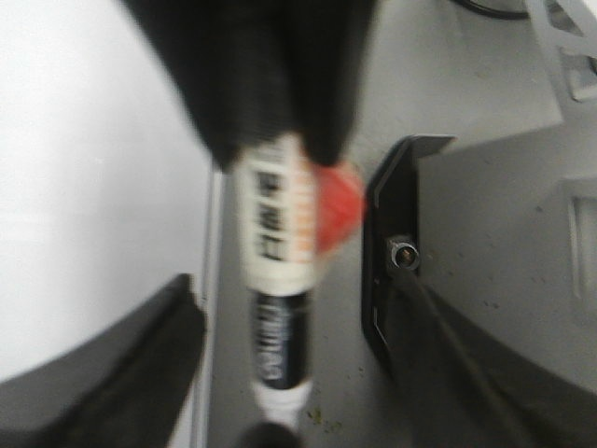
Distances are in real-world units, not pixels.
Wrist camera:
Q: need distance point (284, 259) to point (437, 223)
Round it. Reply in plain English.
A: The distance is about 74 centimeters.
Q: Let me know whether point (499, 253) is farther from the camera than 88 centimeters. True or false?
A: False.
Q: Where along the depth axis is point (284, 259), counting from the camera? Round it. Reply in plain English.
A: That's 10 centimeters.
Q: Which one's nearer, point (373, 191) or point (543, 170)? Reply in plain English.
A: Point (543, 170) is closer to the camera.
